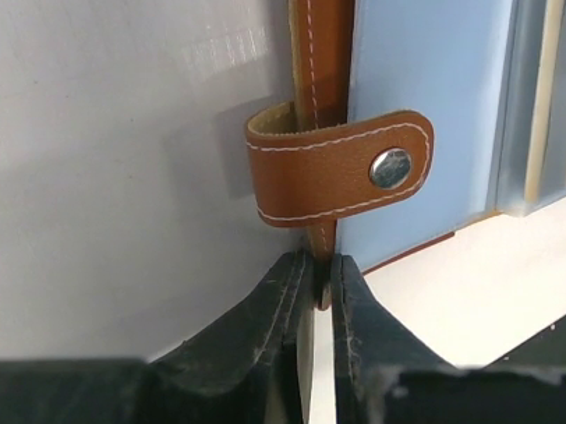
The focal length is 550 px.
Question: Determine whether the gripper lies to the right or left of the card holder at x=517, y=20 in image coordinates.
Answer: Left

Question: Would the fingertips move past the wallet at x=490, y=21 with the gripper advancing 4.9 centimeters?
Answer: Yes

Question: Would the wallet at x=490, y=21 need to move right or left in this photo to end up aligned with the gripper?
Answer: Left

